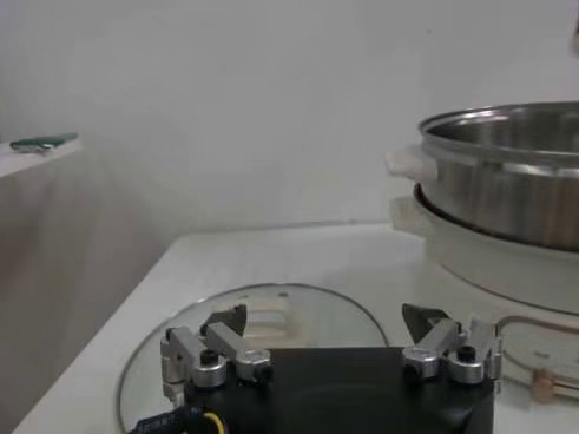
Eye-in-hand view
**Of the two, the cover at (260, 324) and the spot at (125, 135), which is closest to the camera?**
Should be the cover at (260, 324).

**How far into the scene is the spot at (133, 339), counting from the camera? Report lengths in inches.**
Somewhere near 19.5 in.

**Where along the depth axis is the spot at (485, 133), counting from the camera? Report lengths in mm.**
The spot at (485, 133) sits about 483 mm away.

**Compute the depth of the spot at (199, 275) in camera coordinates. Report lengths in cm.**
Maybe 63.3 cm.

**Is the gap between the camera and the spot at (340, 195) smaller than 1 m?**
yes

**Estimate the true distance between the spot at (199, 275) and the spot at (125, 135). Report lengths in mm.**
It comes to 312 mm.

